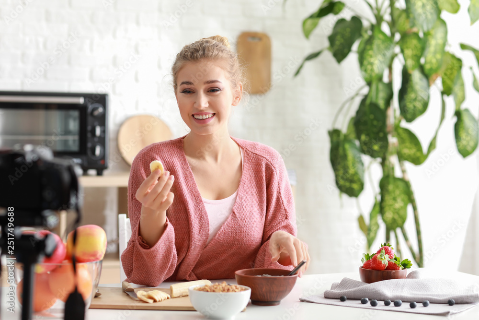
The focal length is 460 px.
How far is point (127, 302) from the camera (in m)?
0.994
